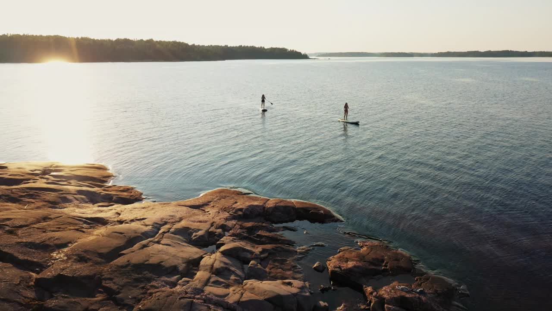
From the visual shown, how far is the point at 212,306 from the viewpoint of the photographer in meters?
16.0

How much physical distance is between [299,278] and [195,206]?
1132cm

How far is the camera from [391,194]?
31297 millimetres

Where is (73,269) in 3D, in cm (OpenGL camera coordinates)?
(-969, -545, -1728)

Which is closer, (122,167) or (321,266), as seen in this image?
(321,266)

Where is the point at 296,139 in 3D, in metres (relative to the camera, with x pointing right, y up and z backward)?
(2.82, 2.27, -50.62)

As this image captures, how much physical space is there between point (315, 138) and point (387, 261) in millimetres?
30759

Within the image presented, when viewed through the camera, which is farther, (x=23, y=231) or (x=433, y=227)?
(x=433, y=227)

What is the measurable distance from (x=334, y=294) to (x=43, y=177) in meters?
26.3

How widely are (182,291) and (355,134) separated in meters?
41.1

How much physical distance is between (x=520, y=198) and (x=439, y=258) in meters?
13.0

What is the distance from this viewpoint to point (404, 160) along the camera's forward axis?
40.2 m

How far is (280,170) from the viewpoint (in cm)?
3766

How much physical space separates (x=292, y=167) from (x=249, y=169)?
4.56 m

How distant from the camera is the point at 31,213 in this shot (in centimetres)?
2255

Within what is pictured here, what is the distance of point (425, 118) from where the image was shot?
6438 centimetres

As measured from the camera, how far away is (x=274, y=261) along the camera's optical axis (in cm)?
2127

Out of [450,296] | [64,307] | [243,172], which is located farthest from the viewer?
[243,172]

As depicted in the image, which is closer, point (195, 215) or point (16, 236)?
point (16, 236)

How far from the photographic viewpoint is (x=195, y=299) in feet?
53.4

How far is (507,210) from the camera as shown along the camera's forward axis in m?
27.9

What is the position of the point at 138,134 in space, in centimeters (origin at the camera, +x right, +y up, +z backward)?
(-2049, 318, -5378)

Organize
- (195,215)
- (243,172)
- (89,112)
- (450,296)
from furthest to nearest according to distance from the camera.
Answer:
(89,112) → (243,172) → (195,215) → (450,296)
